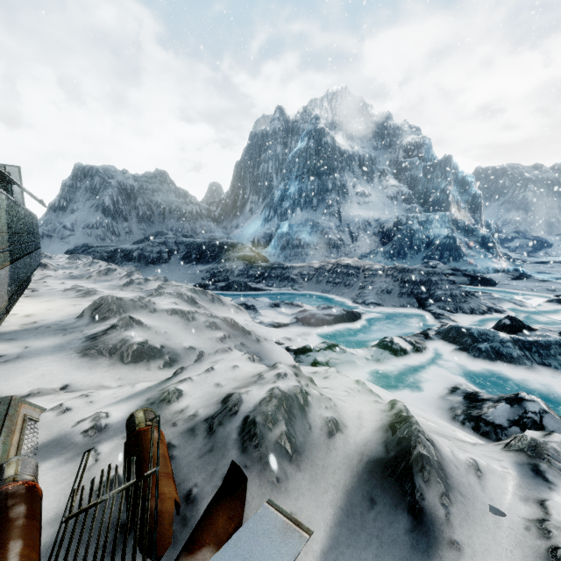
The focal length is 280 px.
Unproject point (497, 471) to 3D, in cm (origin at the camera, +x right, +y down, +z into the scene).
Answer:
(177, 155, 228)

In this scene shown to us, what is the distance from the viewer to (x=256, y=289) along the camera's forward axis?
14297 millimetres

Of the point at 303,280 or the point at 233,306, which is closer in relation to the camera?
the point at 233,306

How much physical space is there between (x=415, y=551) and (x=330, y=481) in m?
0.65

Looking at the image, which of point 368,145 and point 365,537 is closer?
point 365,537

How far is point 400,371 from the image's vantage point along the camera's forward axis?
6.25 metres

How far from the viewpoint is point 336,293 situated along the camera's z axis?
1373 cm

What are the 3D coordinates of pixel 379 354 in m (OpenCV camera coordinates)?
(2.28, 1.71, 6.49)

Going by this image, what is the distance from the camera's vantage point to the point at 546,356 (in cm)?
630

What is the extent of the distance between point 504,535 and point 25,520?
9.62 ft

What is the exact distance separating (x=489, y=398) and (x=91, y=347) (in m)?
6.36

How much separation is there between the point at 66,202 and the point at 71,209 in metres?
1.33

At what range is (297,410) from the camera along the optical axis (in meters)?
2.64

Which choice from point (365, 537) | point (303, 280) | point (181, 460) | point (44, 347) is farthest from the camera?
point (303, 280)

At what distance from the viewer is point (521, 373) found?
236 inches

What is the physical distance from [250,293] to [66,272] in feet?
30.1

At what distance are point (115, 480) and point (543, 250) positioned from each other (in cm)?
7747

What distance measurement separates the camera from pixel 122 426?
2.59 meters

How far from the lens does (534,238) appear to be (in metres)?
59.6

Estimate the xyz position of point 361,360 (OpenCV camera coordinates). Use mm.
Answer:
(1812, 1793, 6270)

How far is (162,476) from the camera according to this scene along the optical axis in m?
1.87

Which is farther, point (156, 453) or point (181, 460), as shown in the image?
point (181, 460)

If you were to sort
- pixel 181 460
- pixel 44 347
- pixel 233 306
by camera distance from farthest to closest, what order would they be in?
1. pixel 233 306
2. pixel 44 347
3. pixel 181 460
